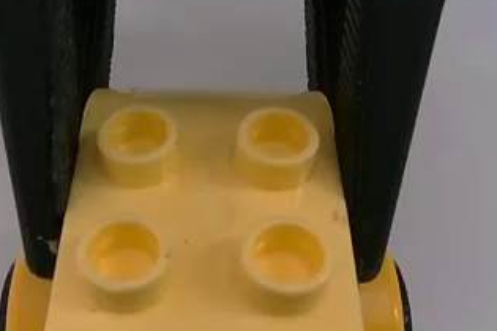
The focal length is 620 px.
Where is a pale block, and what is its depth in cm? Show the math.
Location: (205, 226)
Opposite edges: (59, 251), (352, 251)
Size in the image = 352 − 59 = 293 px
Real size ≈ 3.3 cm
Depth = focal length × real size ÷ size in the image = 620 × 3.3 ÷ 293 = 7.0 cm
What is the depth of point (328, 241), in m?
0.067
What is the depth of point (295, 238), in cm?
6.9
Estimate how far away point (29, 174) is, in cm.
7.0
